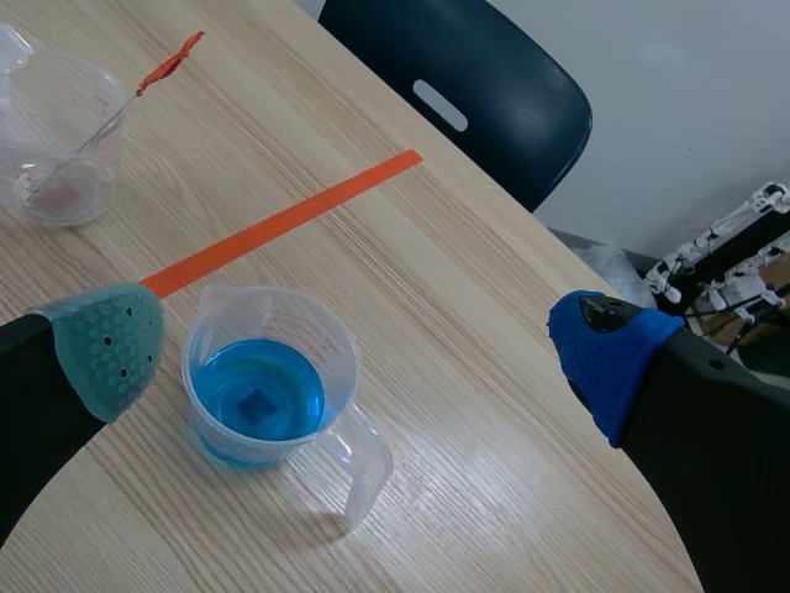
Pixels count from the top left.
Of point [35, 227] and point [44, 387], point [44, 387] is higher.
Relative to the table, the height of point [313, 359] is 43mm.
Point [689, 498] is 267mm above the table.
